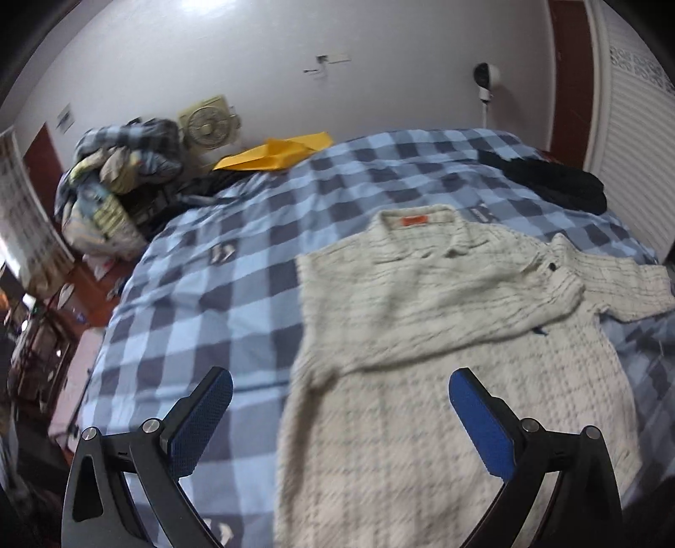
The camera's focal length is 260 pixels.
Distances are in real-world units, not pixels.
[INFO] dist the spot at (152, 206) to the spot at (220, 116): 75 centimeters.
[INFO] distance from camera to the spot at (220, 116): 128 centimeters.
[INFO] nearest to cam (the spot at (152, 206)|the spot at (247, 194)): The spot at (247, 194).
